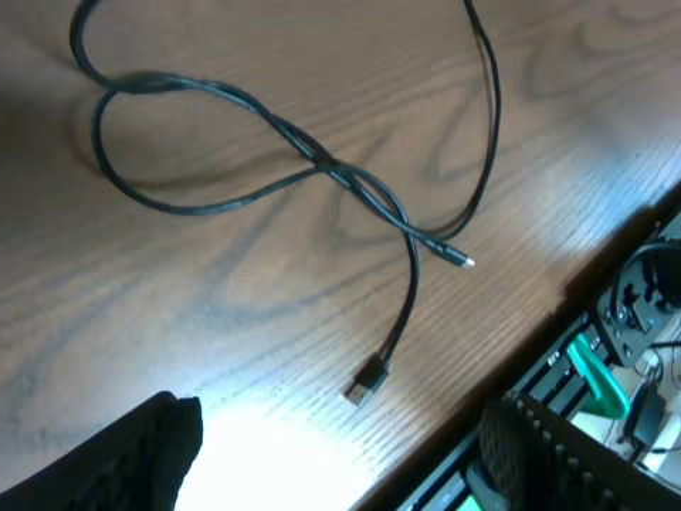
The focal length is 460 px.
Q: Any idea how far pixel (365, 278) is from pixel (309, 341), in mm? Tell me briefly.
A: It's about 58mm.
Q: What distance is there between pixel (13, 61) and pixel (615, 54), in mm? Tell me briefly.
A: Somewhere around 521mm.
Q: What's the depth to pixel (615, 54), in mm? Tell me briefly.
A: Approximately 469mm.
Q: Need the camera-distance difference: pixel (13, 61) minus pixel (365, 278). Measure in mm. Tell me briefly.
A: Depth difference is -75mm.
